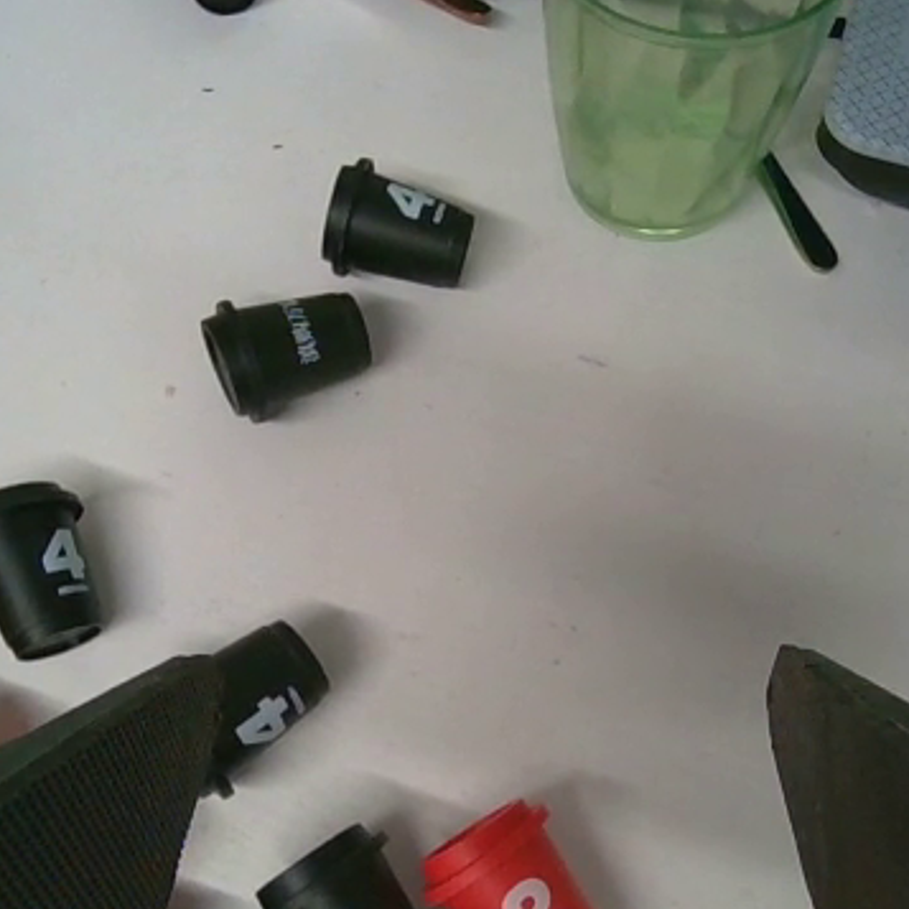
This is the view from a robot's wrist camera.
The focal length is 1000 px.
### Say how far the tool tip is from the black-lidded cup at (x=337, y=905).
(A) 10.1 centimeters
(B) 6.6 centimeters
A

